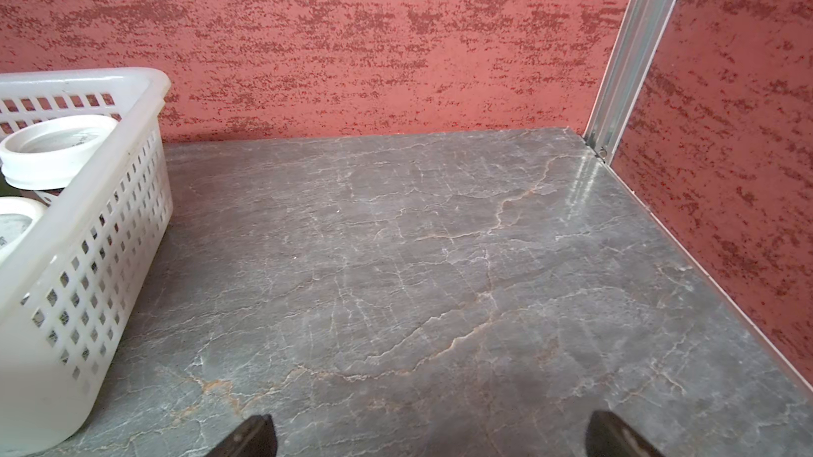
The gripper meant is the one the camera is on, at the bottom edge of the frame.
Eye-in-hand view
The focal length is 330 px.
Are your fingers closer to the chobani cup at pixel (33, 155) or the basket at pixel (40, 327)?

the basket

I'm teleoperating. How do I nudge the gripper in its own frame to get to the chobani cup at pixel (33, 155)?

241 mm left, 42 mm up, 140 mm forward

